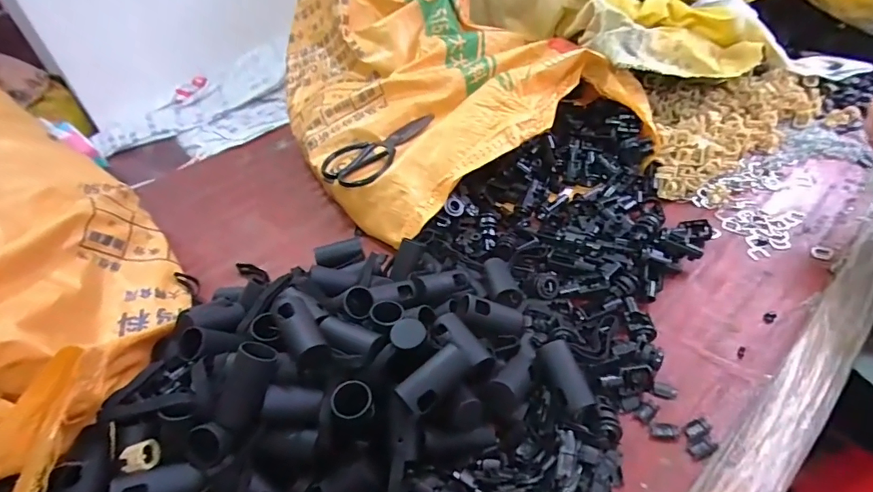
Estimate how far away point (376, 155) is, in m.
0.675
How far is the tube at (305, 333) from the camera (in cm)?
39.5
